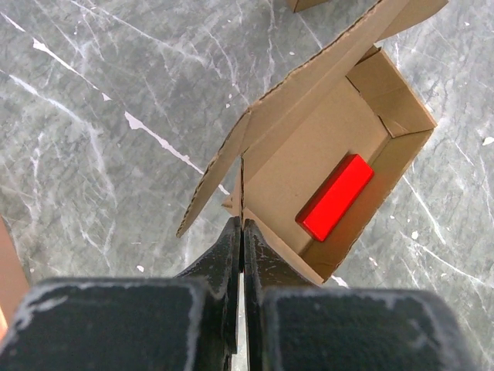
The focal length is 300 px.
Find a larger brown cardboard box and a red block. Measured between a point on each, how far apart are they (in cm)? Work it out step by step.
Larger brown cardboard box: pixel (345, 102), depth ≈ 30.0 cm
Red block: pixel (335, 196), depth ≈ 27.4 cm
Offset in the image plane ≈ 9.5 cm
Depth offset = 30.0 - 27.4 = 2.6 cm
Straight-line distance = √(offset in the image plane² + depth offset²) = √(9.5² + 2.6²) = 9.8 cm
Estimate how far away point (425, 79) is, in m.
0.336
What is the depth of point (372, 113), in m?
0.304
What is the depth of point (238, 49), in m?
0.316
